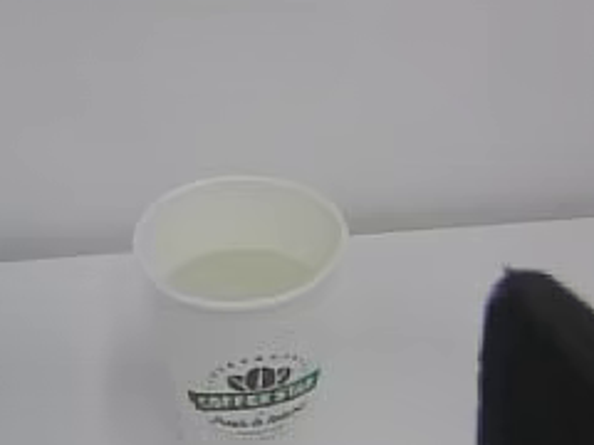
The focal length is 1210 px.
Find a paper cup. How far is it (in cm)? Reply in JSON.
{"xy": [241, 250], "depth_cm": 53.2}
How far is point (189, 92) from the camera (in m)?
0.654
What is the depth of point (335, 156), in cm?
68.0
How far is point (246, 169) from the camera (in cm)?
68.3
